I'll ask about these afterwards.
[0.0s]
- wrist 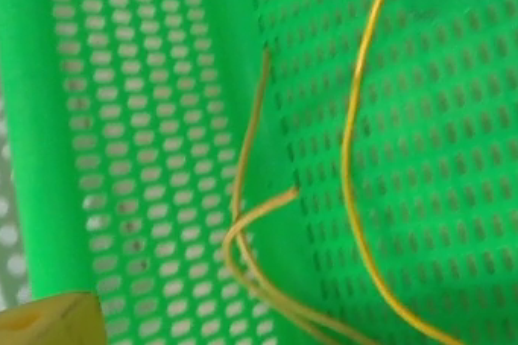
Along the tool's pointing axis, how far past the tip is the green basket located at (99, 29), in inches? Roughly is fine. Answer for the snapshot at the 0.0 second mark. 6 inches
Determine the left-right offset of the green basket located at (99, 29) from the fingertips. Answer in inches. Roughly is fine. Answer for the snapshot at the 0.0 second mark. Left 3 inches
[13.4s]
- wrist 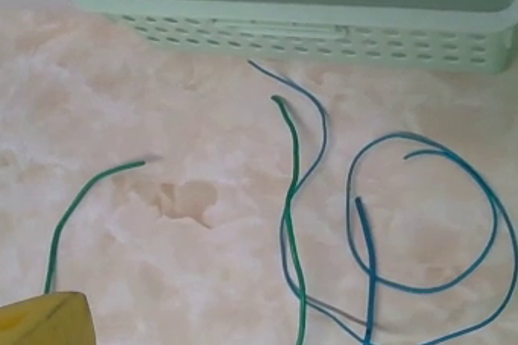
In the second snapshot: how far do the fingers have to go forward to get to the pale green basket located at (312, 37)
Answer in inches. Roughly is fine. 10 inches
